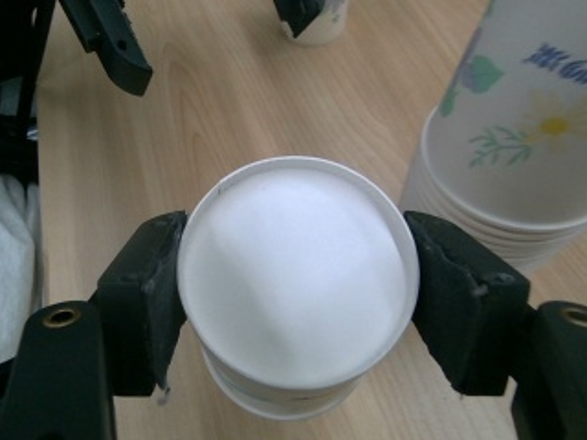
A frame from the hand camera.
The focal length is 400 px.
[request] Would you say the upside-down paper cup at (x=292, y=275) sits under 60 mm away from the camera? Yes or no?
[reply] no
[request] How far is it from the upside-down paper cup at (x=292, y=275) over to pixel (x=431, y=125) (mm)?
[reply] ~107 mm
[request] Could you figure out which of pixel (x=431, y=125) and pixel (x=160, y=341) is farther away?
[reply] pixel (x=431, y=125)
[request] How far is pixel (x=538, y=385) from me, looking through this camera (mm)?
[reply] ~68 mm
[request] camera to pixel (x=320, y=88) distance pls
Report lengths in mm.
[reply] ~315 mm
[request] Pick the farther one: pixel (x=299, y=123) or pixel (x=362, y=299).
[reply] pixel (x=299, y=123)
